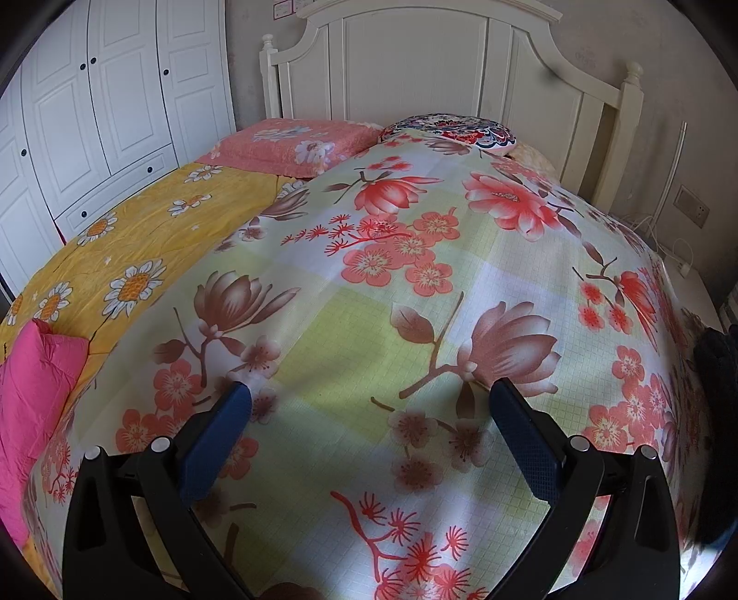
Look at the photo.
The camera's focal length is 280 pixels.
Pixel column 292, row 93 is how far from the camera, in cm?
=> about 103.6 cm
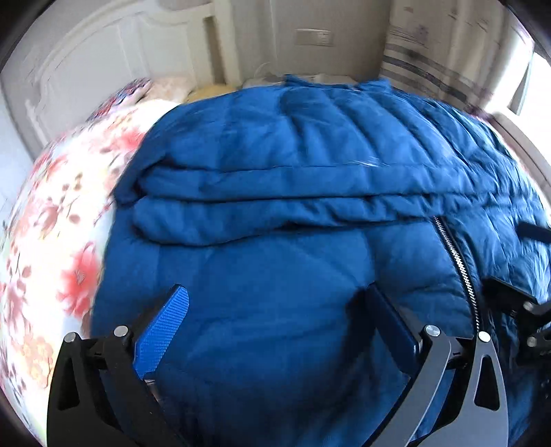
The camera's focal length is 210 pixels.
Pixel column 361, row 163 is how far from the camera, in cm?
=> about 11.9 cm
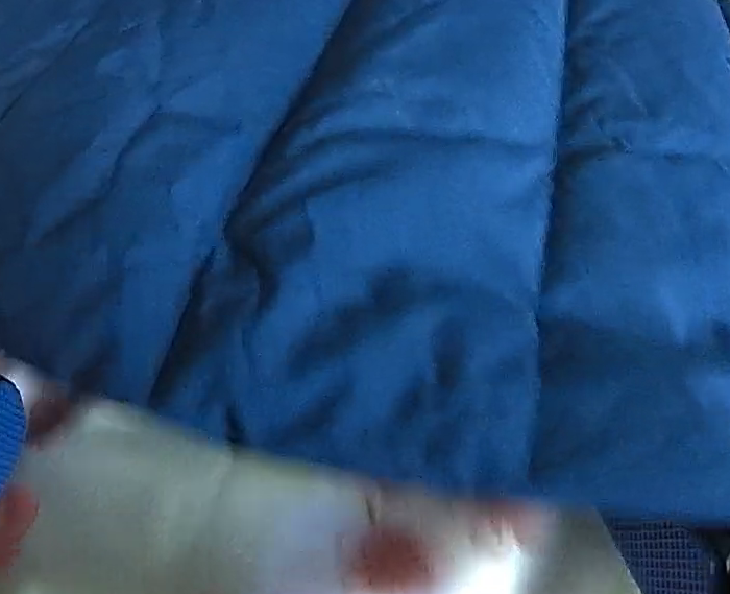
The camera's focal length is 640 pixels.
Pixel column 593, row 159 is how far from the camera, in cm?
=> about 10.3 cm
